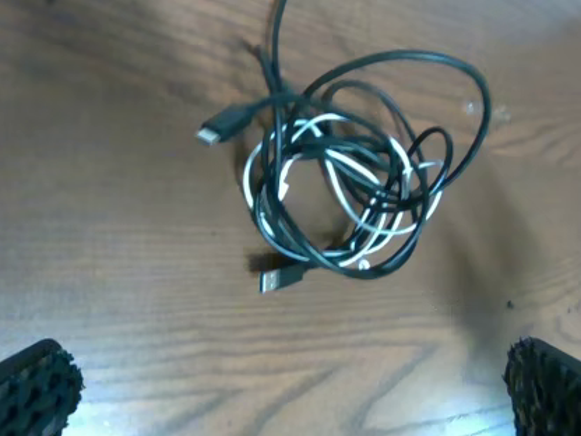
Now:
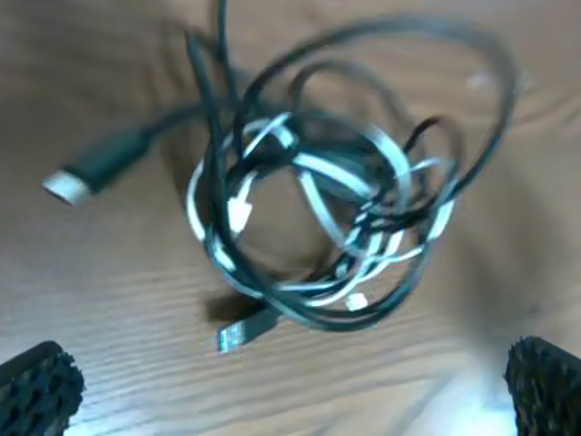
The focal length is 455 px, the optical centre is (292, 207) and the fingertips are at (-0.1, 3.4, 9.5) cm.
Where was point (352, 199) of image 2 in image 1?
[369, 186]
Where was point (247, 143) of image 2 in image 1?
[293, 134]
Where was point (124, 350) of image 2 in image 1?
[189, 283]
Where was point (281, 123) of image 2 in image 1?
[315, 124]
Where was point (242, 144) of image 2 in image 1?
[290, 133]
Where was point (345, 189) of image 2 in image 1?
[363, 178]
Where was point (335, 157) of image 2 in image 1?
[355, 153]
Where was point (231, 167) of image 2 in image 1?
[283, 148]
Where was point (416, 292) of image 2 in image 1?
[411, 263]
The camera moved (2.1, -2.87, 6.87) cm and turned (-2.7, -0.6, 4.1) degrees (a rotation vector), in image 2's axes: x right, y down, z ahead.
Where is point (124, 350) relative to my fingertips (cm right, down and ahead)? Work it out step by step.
Match in image 1: (189, 283)
Lens distortion: small
With the camera's turn undone = (189, 283) rotated by (2.7, 0.6, -4.1) degrees = (200, 268)
Disparity in y = 268 - 350 = -82 px
Pixels from centre = 268 - 207 = 61 px
Depth = (focal length * move down - pixels from centre * move ahead) / disparity = (455 * (-2.87) - 61 * 6.87) / (-82) = (-1305.85 - 419.07) / (-82) = -1724.92 / (-82) = 21.0 cm
Right of the camera = (x - centre x) * depth / focal length = (124 - 292) * 21.0 / 455 = -7.8 cm
Down from the camera = (y - centre y) * depth / focal length = (350 - 207) * 21.0 / 455 = 6.6 cm
From the fingertips = (right, down, depth) - fingertips = (-7.8, 6.6, 21.0) - (-0.1, 3.4, 9.5) = (-7.7, 3.2, 11.5) cm
Between the fingers? no
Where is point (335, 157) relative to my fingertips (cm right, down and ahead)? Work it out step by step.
Match in image 1: (355, 153)
Lens distortion: small
With the camera's turn undone = (355, 153) rotated by (2.7, 0.6, -4.1) degrees = (355, 126)
Disparity in y = 126 - 157 = -31 px
Pixels from centre = 126 - 207 = -81 px
Depth = (focal length * move down - pixels from centre * move ahead) / disparity = (455 * (-2.87) - (-81) * 6.87) / (-31) = (-1305.85 - (-556.47)) / (-31) = -749.38 / (-31) = 24.2 cm
Right of the camera = (x - centre x) * depth / focal length = (335 - 292) * 24.2 / 455 = 2.3 cm
Down from the camera = (y - centre y) * depth / focal length = (157 - 207) * 24.2 / 455 = -2.7 cm
From the fingertips = (right, down, depth) - fingertips = (2.3, -2.7, 24.2) - (-0.1, 3.4, 9.5) = (2.4, -6.1, 14.7) cm
Between the fingers? no
